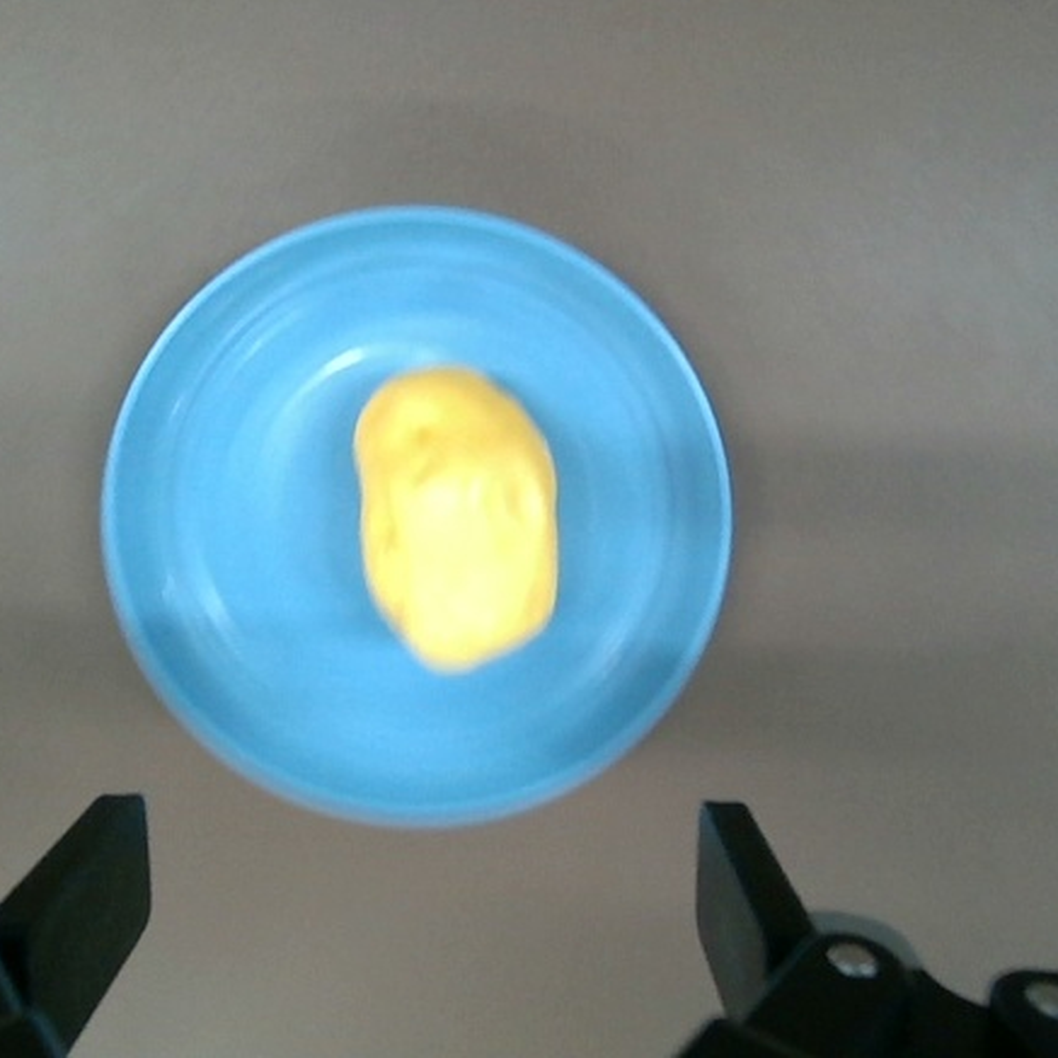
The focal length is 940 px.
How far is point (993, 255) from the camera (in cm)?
30.8
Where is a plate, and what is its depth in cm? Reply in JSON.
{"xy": [257, 635], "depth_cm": 31.5}
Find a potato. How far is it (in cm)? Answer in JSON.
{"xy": [456, 475], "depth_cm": 26.8}
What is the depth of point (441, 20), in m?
0.29
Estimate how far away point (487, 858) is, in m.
0.34
